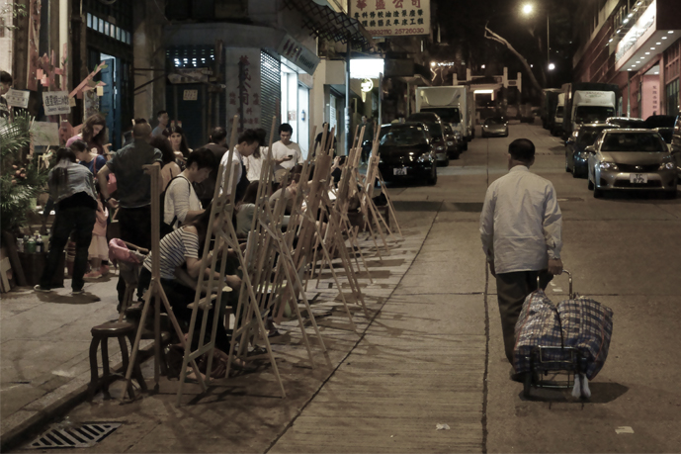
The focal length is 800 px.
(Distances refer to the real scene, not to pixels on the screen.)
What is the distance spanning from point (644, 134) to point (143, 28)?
12.3 m

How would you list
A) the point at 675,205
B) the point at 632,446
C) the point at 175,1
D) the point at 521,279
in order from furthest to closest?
the point at 175,1 → the point at 675,205 → the point at 521,279 → the point at 632,446

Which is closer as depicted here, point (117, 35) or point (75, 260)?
point (75, 260)

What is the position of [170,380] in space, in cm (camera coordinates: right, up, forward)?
(-131, -118, 614)

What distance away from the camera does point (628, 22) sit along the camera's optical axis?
43.0 m

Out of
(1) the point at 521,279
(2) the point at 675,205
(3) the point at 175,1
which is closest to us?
(1) the point at 521,279

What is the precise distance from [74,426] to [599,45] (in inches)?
2535

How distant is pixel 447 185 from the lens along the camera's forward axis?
22.2 meters

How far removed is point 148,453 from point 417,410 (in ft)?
5.79

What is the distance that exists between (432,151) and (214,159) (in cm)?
1590

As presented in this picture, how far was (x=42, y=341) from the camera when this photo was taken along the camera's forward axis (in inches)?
279

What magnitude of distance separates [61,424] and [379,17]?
23.2 metres

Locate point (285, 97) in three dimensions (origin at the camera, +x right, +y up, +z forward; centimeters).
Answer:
(-185, 434, 2664)

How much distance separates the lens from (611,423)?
5023 millimetres

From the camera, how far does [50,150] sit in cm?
1147

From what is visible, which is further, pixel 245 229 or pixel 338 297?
pixel 338 297

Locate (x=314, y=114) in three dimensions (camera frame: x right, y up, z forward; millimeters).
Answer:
(-994, 4359, 30764)

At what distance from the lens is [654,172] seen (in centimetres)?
1725

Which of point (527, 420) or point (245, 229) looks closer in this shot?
point (527, 420)

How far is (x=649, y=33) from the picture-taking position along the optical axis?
112 ft

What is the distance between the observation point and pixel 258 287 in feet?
21.8

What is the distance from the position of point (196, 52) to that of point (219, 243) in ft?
54.9

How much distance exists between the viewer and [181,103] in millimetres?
21454
